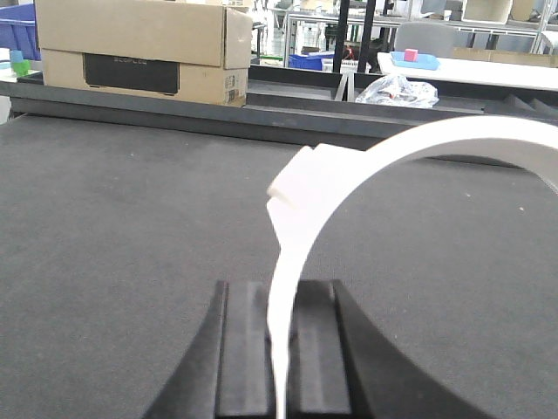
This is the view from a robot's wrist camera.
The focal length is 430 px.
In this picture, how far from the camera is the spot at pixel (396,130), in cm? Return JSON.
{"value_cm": 98.3}

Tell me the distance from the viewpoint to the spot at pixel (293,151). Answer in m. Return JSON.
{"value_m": 1.002}

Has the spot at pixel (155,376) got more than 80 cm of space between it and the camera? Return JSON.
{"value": false}

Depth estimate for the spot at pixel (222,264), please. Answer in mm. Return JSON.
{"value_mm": 616}

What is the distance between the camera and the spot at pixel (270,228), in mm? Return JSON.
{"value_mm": 704}

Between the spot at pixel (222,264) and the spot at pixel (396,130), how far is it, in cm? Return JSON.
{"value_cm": 55.9}

